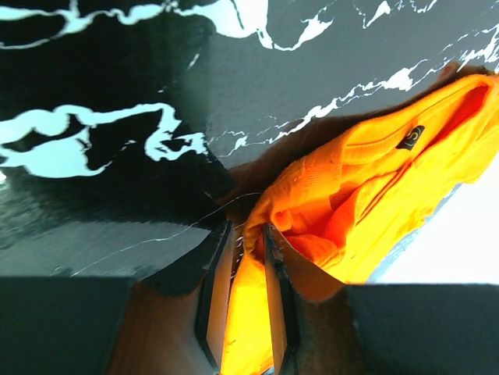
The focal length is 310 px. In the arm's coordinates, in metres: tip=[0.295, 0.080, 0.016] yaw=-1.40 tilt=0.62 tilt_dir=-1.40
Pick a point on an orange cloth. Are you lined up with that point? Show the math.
Orange cloth: at (345, 202)
Spot straight below the gripper: (243, 226)
Error right in the picture ≈ 0.076 m
Error up in the picture ≈ -0.030 m, ignoring height (the point only appears above the landing spot because of the viewpoint)
Picture right, in the arm's axes = (cos(yaw), sin(yaw)) = (cos(-1.40), sin(-1.40)) = (0.170, -0.985)
Picture up, in the arm's axes = (-sin(yaw), cos(yaw)) = (0.985, 0.170)
Move = error right × picture right + error up × picture up = 0.076 × (0.170, -0.985) + (-0.030) × (0.985, 0.170) = (-0.017, -0.080) m
Target = tip + move = (0.295, 0.080) + (-0.017, -0.080) = (0.278, 0.000) m
Distance to move = √((-0.017)² + (-0.080)²) = 0.082 m
Lined up (within 0.02 m)? 0.082 ≥ 0.02, so no
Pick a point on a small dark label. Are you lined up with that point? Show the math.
Small dark label: at (409, 141)
Spot straight below the gripper: (243, 226)
Error right in the picture ≈ 0.124 m
Error up in the picture ≈ 0.000 m
Picture right, in the arm's axes = (cos(yaw), sin(yaw)) = (cos(-1.40), sin(-1.40)) = (0.170, -0.985)
Picture up, in the arm's axes = (-sin(yaw), cos(yaw)) = (0.985, 0.170)
Move = error right × picture right + error up × picture up = 0.124 × (0.170, -0.985) + 0.000 × (0.985, 0.170) = (0.021, -0.122) m
Target = tip + move = (0.295, 0.080) + (0.021, -0.122) = (0.316, -0.042) m
Distance to move = √(0.021² + (-0.122)²) = 0.124 m
Lined up (within 0.02 m)? 0.124 ≥ 0.02, so no
